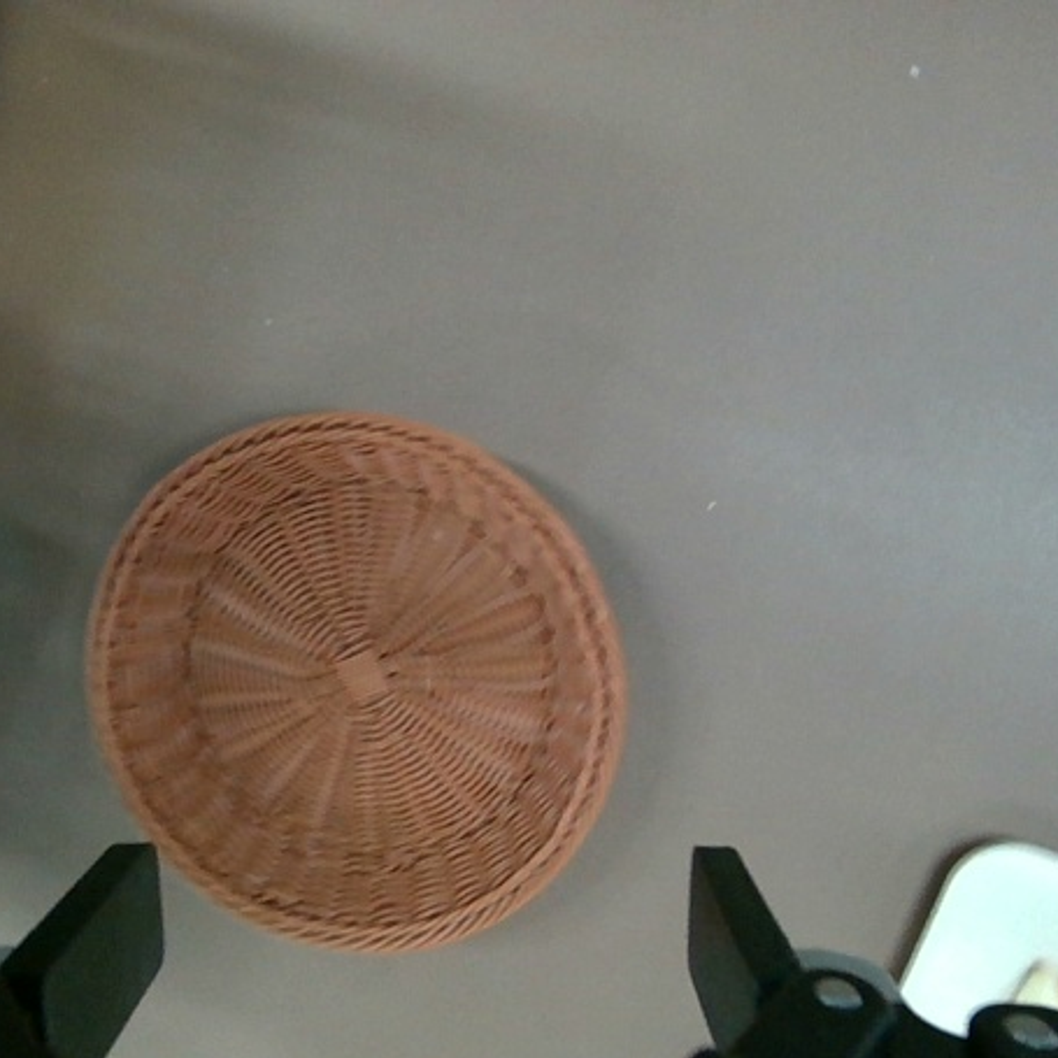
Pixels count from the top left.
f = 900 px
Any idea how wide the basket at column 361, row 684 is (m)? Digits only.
0.293

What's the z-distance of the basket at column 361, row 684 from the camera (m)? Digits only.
0.513

